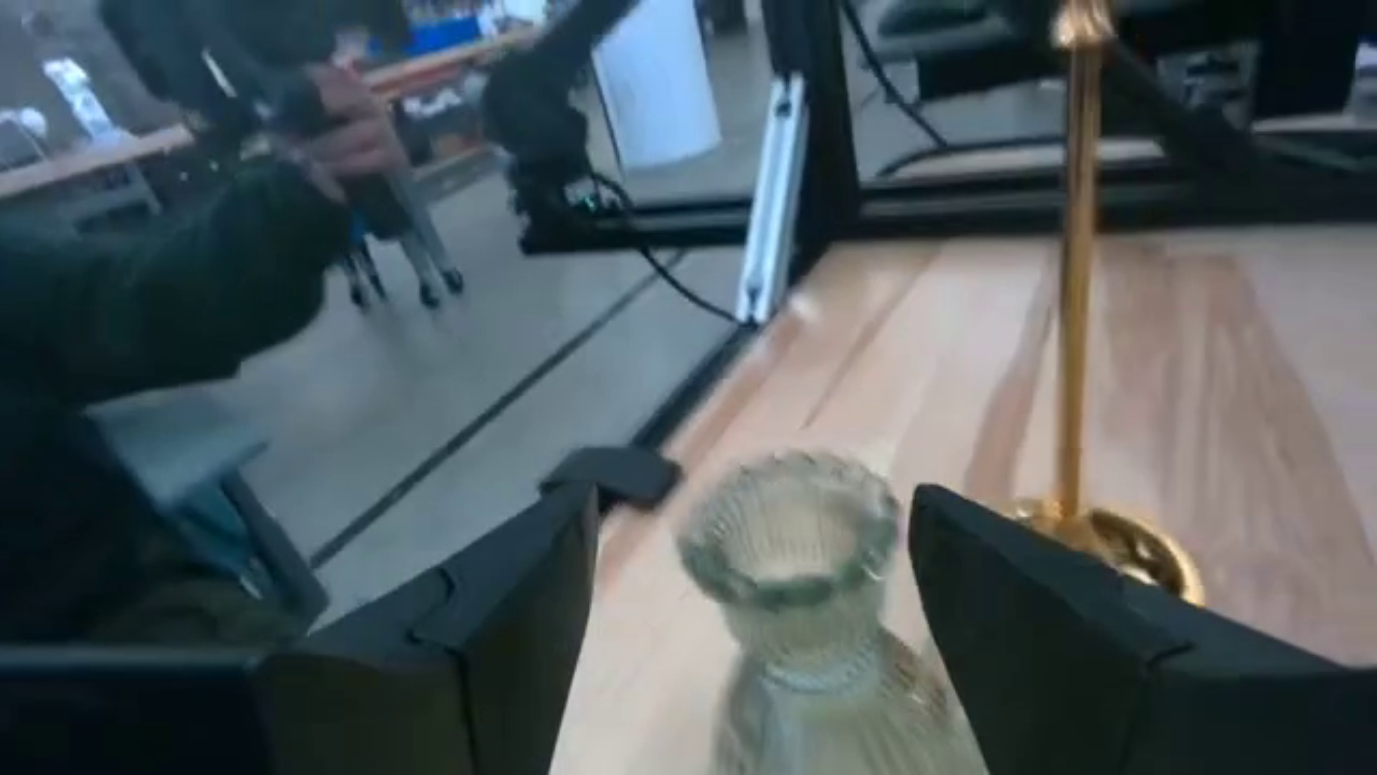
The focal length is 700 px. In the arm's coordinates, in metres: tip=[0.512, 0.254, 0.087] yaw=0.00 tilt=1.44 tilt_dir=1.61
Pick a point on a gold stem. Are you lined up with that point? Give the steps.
Gold stem: pixel (1083, 89)
Going straight down, the gripper lands at: (777, 580)
Gap right in the picture ~ 0.075 m
Gap up in the picture ~ 0.055 m
Picture right, in the arm's axes = (cos(yaw), sin(yaw)) = (cos(0.00), sin(0.00)) = (1.000, 0.000)
Picture up, in the arm's axes = (-sin(yaw), cos(yaw)) = (0.000, 1.000)
Move = gap right * picture right + gap up * picture up = 0.075 * (1.000, 0.000) + 0.055 * (0.000, 1.000) = (0.075, 0.055) m
New position = tip + move = (0.512, 0.254) + (0.075, 0.055) = (0.587, 0.309) m
Length of the move = sqrt(0.075**2 + 0.055**2) = 0.093 m
Lined up (within 0.02 m)? 0.093 >= 0.02, so no
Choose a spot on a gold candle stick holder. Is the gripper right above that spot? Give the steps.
Gold candle stick holder: pixel (1091, 528)
Going straight down, the gripper lands at: (777, 580)
Gap right in the picture ~ 0.080 m
Gap up in the picture ~ 0.061 m
Picture right, in the arm's axes = (cos(yaw), sin(yaw)) = (cos(0.00), sin(0.00)) = (1.000, 0.000)
Picture up, in the arm's axes = (-sin(yaw), cos(yaw)) = (0.000, 1.000)
Move = gap right * picture right + gap up * picture up = 0.080 * (1.000, 0.000) + 0.061 * (0.000, 1.000) = (0.080, 0.061) m
New position = tip + move = (0.512, 0.254) + (0.080, 0.061) = (0.592, 0.315) m
Length of the move = sqrt(0.080**2 + 0.061**2) = 0.101 m
Lined up (within 0.02 m)? 0.101 >= 0.02, so no
